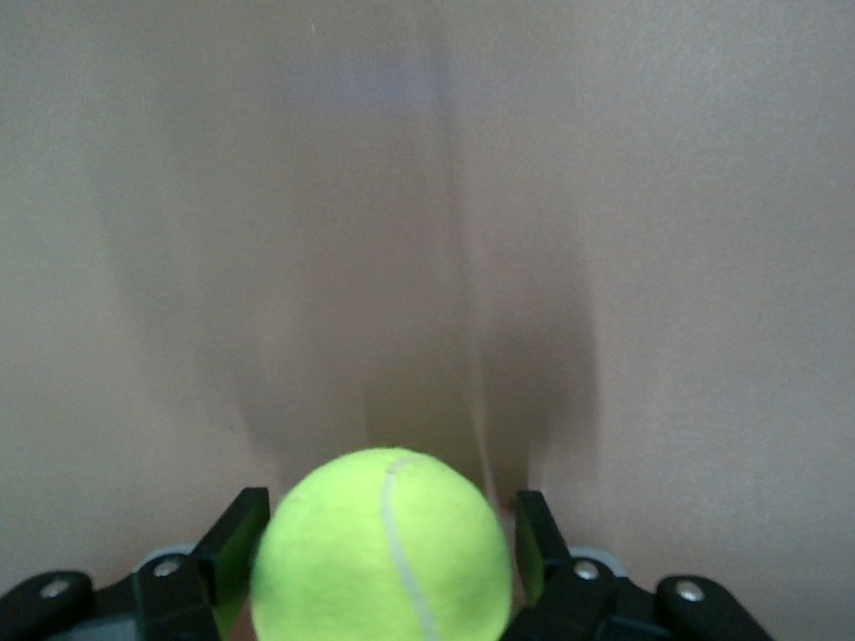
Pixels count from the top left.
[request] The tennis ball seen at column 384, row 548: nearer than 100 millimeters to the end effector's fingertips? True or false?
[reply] True.
